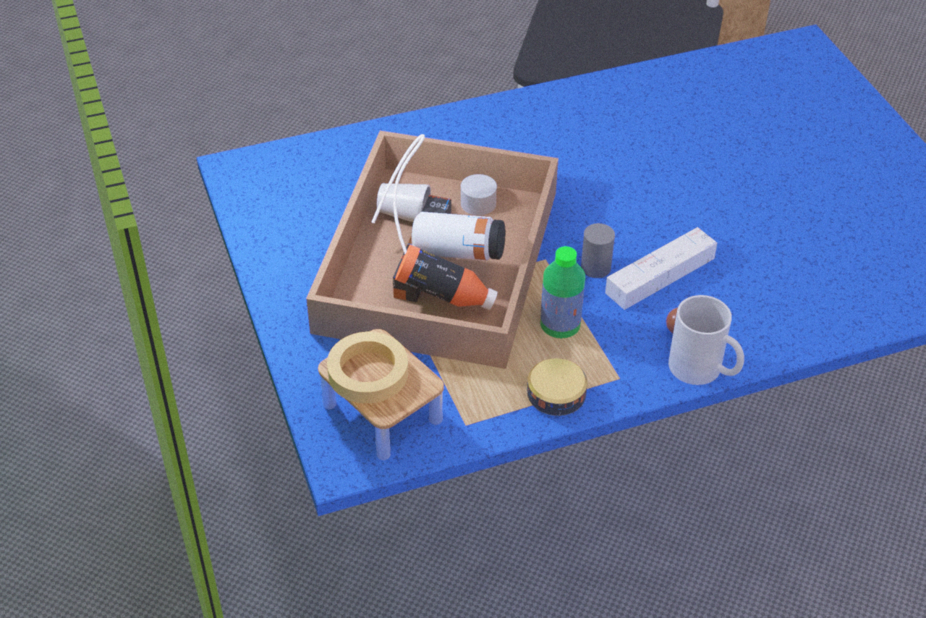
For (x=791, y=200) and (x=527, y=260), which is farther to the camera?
(x=791, y=200)

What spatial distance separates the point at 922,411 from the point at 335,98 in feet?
5.755

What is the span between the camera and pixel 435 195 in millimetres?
2289

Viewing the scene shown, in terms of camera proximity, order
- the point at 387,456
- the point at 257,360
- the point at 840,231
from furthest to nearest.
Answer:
the point at 257,360 > the point at 840,231 > the point at 387,456

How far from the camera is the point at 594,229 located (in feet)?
7.001

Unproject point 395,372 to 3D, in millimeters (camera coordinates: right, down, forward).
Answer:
(-92, 86, 1889)

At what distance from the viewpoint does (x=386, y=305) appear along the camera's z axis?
6.930ft

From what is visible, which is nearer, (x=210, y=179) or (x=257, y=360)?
(x=210, y=179)

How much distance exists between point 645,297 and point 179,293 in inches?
58.83

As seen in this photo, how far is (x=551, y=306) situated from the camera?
203.0 centimetres

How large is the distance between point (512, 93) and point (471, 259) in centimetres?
43.9

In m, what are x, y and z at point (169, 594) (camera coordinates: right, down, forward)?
(-0.574, 0.558, 2.710)

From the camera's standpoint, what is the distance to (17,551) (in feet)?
9.113

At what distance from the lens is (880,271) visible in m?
2.176

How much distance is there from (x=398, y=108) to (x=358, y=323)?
1.837 m

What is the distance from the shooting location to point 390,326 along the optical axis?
2.022 metres

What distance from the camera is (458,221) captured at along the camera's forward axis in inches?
81.58

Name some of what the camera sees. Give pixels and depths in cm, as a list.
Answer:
- jar [459,236]: 206.4 cm
- cylinder [478,195]: 223.3 cm
